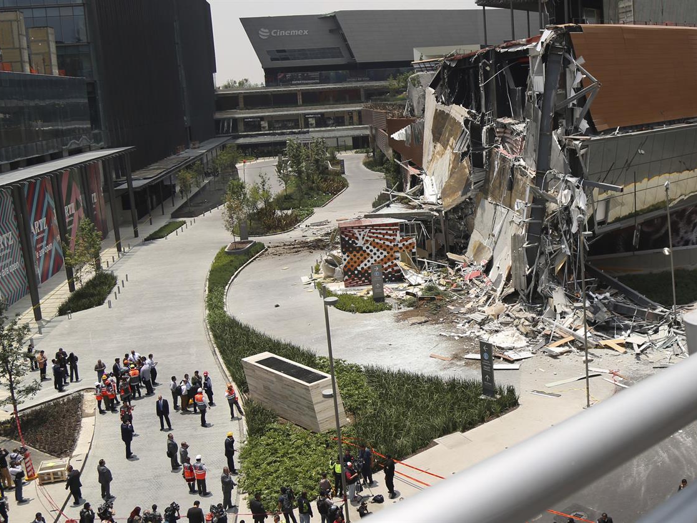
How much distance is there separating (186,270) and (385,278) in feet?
43.6

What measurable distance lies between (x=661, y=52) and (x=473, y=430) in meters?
19.5

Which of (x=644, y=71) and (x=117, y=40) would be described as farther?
(x=117, y=40)

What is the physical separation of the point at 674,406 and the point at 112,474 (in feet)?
71.2

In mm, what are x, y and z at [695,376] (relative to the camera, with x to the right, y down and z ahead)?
(705, 234, 1602)

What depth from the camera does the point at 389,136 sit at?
6315 centimetres

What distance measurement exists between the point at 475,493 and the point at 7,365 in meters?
26.1

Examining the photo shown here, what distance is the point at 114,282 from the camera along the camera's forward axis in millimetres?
43356

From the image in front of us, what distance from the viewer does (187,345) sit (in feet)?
106

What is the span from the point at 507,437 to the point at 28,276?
24.4 metres

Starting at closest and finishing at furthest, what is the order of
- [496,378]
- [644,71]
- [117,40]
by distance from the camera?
[496,378] → [644,71] → [117,40]

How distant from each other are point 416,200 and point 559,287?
16.1m

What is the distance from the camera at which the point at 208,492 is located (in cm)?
2023

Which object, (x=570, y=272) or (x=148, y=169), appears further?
(x=148, y=169)

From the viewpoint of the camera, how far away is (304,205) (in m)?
67.4

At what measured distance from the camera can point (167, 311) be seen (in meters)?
38.0

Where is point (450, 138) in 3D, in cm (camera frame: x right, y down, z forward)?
(560, -674, 4313)

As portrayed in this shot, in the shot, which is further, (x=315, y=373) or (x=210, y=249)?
(x=210, y=249)

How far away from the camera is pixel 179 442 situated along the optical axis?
23.2 metres

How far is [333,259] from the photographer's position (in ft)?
138

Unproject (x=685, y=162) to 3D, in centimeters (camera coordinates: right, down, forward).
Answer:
(1461, -431, 3419)

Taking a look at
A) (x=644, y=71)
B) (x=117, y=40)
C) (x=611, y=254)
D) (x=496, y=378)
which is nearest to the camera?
(x=496, y=378)

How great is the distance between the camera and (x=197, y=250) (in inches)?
2060
